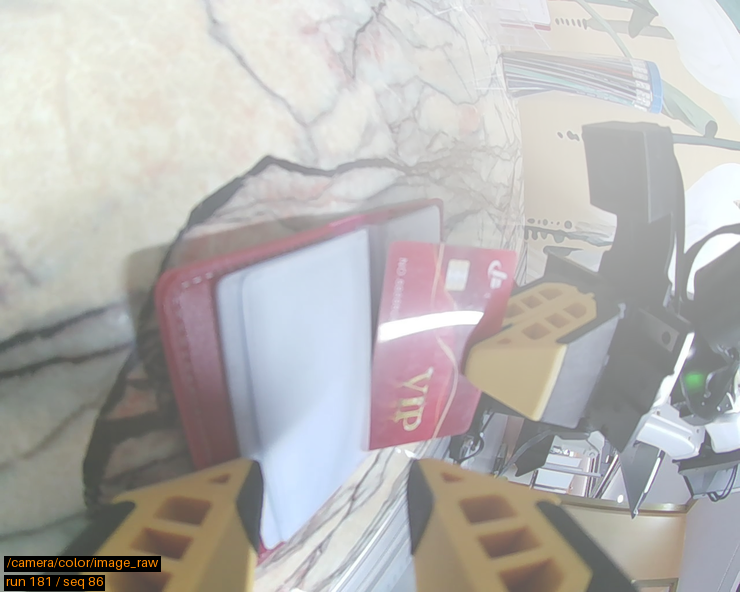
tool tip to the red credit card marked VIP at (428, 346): 0.064 m
